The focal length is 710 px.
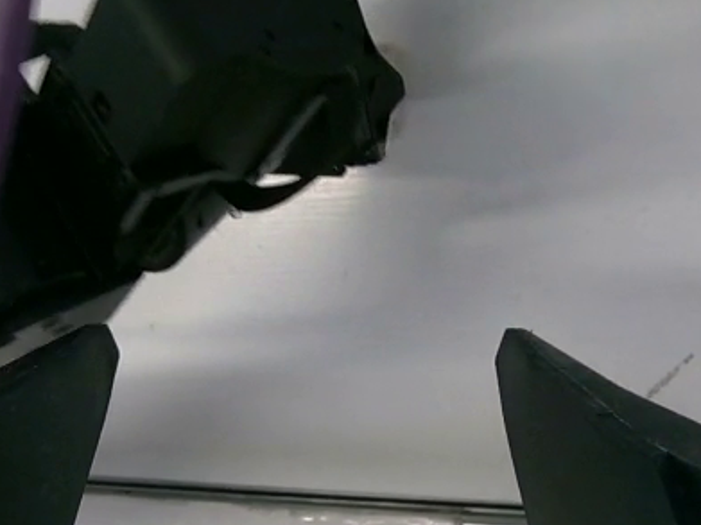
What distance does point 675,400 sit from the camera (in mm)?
375

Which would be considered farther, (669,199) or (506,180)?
(506,180)

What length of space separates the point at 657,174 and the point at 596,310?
0.078 m

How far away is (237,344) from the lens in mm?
459

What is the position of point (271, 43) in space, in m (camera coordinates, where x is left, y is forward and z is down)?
(0.020, 0.177, -0.055)

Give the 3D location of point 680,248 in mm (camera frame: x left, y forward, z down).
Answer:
(-170, 366, -7)

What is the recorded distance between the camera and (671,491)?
75mm

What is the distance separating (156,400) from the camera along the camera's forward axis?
48.4 cm

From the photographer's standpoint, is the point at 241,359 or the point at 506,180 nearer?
the point at 506,180

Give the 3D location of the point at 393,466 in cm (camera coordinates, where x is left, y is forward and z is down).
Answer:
(-2.6, 43.2, 12.5)

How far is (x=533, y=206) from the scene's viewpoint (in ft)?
1.273

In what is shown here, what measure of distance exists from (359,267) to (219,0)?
0.865ft

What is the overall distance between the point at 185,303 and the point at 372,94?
0.210 m

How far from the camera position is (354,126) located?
1.008 ft

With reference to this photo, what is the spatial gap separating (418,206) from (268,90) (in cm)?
23.2

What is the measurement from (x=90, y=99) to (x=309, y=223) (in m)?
0.247

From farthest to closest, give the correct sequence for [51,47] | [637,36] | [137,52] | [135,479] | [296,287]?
[135,479] → [296,287] → [637,36] → [51,47] → [137,52]

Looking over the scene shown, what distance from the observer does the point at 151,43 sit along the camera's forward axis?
0.168 metres

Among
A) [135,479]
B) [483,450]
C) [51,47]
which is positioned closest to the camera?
[51,47]

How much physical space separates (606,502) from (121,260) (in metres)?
0.157

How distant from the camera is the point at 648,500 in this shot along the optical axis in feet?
0.265

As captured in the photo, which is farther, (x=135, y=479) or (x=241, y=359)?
(x=135, y=479)

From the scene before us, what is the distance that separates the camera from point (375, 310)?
42.4 cm
